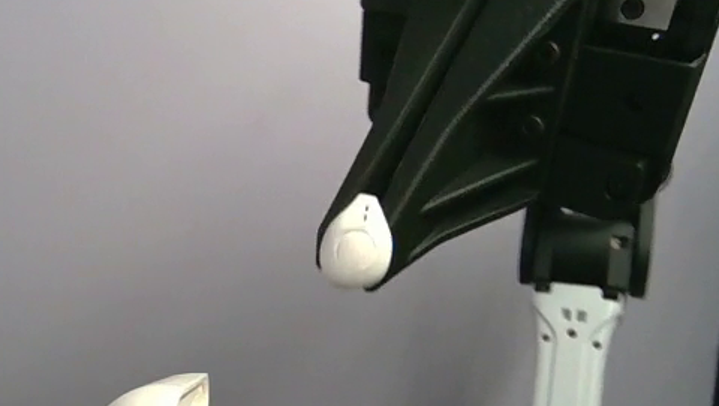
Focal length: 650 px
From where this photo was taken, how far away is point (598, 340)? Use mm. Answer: 483 mm, roughly.
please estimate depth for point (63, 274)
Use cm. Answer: Estimated at 78.1 cm.
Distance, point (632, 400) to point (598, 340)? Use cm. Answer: About 34.9 cm.
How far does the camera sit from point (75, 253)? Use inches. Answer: The camera is 30.6 in from point (75, 253).
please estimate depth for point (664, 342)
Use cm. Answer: I'd estimate 76.6 cm.
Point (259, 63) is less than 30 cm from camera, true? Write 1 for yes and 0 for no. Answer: 0
